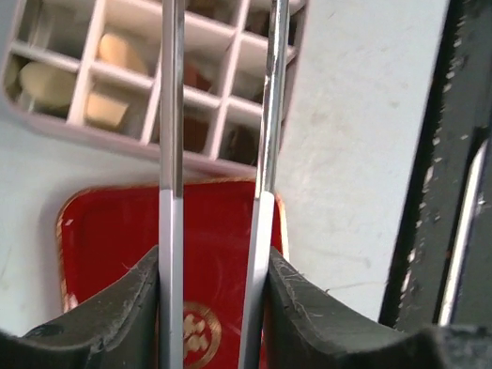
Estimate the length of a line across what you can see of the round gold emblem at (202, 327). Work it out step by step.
True span ≈ 4.8 cm
Endpoints: (202, 305), (202, 366)
Span in the image = 366 - 305 = 61 px
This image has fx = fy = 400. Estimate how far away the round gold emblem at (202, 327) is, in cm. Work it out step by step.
Distance from the camera = focal length · true span / span in the image = 400 · 4.8 / 61 = 31.5 cm
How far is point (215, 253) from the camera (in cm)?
32.1
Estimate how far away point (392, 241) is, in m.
0.367
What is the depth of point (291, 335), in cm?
8.6
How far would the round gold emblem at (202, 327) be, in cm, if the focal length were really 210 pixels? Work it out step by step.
Distance from the camera = focal length · true span / span in the image = 210 · 4.8 / 61 = 16.5 cm
